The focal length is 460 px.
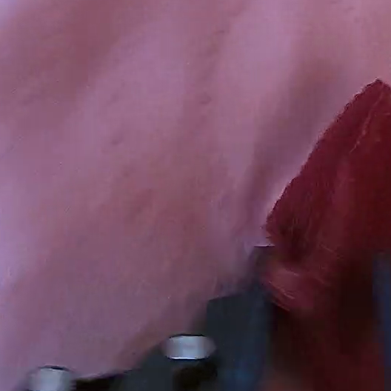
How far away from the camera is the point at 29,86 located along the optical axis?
0.323 feet

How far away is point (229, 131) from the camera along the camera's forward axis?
127 millimetres

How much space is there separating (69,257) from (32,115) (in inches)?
1.26

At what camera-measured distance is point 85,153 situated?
0.104 meters

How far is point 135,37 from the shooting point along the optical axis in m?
0.115

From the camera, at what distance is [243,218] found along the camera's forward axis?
0.124 metres

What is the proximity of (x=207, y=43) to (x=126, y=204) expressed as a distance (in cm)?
5.2

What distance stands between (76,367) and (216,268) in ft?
0.147

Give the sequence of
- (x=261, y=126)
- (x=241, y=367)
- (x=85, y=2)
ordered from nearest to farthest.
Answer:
(x=241, y=367) → (x=85, y=2) → (x=261, y=126)

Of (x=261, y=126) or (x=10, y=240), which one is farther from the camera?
(x=261, y=126)

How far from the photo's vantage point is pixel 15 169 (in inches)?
3.73

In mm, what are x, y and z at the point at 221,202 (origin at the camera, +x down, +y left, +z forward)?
(2, -7, 121)

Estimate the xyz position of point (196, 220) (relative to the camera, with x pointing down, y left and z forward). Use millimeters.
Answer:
(6, 0, 116)

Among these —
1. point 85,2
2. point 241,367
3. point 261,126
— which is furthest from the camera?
point 261,126

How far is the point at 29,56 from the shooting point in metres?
0.098

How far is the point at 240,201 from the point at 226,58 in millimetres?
41

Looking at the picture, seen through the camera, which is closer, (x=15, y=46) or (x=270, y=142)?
(x=15, y=46)

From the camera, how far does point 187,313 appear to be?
4.32 inches

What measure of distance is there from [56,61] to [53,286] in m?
0.050

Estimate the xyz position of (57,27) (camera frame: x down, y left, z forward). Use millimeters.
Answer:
(-39, 35, 103)

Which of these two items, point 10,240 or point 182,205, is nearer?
point 10,240

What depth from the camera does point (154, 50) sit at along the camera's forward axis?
0.383ft

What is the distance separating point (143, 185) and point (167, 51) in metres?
0.036
